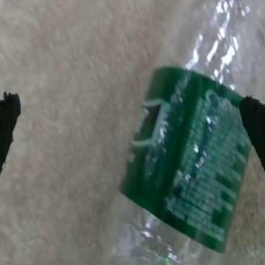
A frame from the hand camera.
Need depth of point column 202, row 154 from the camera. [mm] 128 mm.
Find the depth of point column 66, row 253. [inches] 7.3 in.
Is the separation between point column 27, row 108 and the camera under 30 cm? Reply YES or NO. YES.
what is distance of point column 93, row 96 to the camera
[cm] 18.6 cm.
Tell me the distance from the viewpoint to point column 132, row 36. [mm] 187 mm.
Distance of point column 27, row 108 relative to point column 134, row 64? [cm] 7.8 cm.
